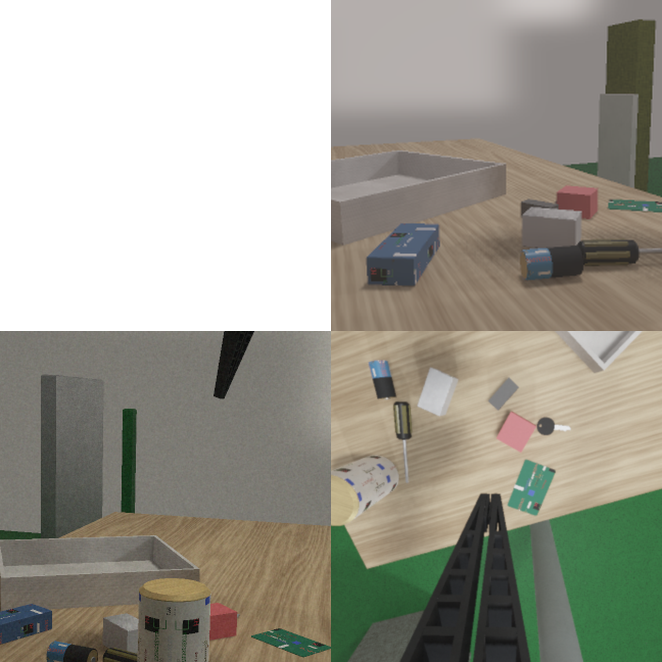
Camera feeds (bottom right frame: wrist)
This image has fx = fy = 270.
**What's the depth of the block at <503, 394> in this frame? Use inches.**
Looks like 14.9 in.

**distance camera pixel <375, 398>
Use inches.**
Roughly 16.4 in.

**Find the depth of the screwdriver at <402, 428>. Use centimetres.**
Around 40.6 cm.

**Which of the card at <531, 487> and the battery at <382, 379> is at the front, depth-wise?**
The battery is closest.

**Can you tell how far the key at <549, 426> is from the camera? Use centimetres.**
It's about 40.4 cm away.

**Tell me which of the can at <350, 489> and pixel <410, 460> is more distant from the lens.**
It would be pixel <410, 460>.

